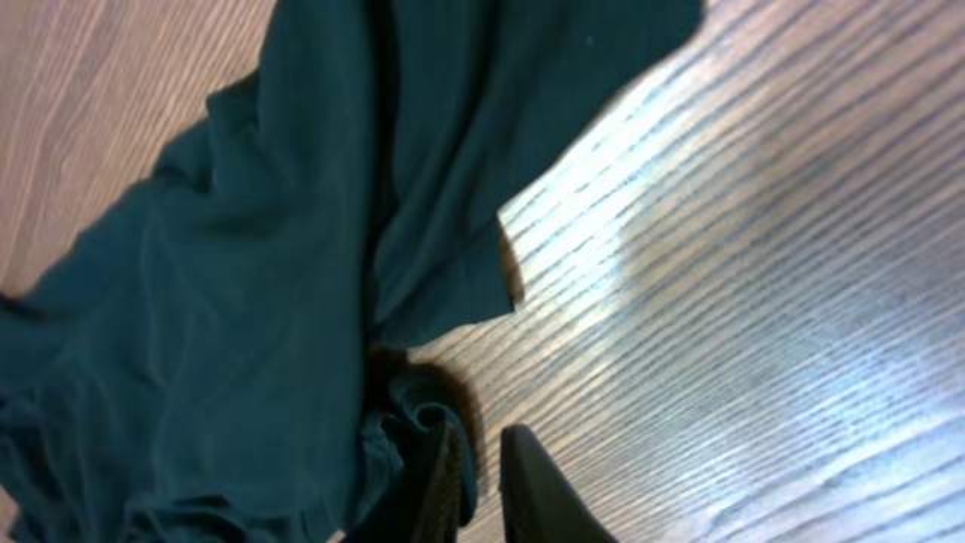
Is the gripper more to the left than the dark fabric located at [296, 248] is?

nope

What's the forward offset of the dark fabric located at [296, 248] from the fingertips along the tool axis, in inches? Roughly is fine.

6

